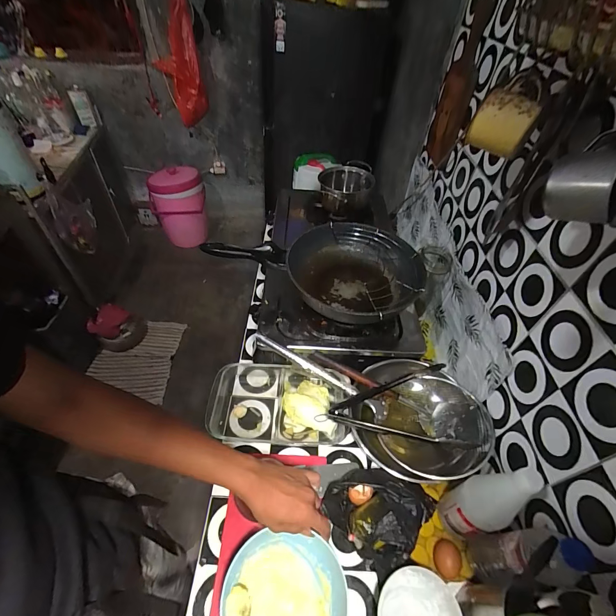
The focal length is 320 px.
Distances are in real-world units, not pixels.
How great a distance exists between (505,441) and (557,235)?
1.149ft

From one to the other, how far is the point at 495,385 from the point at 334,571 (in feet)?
1.380

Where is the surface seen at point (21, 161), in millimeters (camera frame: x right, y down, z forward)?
(-1145, -584, 1291)

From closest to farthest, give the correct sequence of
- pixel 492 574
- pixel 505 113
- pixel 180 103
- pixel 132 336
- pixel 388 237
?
pixel 505 113 → pixel 492 574 → pixel 388 237 → pixel 132 336 → pixel 180 103

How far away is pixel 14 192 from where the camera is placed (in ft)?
4.152

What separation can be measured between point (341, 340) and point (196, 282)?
1503 millimetres

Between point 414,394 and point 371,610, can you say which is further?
point 414,394

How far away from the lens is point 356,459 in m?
0.662

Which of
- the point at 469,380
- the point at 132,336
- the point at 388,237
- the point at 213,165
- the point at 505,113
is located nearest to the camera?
the point at 505,113

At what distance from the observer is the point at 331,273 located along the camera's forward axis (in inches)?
31.69

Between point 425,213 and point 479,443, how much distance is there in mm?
670

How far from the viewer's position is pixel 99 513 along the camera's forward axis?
1.252 ft

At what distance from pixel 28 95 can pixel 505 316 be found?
8.118ft

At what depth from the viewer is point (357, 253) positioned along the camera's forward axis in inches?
32.86

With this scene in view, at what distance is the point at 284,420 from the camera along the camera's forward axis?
0.695m

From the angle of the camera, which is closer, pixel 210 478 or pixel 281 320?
pixel 210 478

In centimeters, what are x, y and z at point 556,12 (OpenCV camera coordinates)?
(24.3, -28.8, 31.6)

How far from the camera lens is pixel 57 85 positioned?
1.786m

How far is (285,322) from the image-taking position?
2.419ft

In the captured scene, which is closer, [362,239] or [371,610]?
[371,610]

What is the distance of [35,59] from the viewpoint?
1.761m

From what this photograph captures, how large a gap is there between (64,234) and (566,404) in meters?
1.825

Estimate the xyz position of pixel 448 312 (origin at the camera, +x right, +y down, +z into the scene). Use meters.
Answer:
(0.351, 0.012, 0.810)
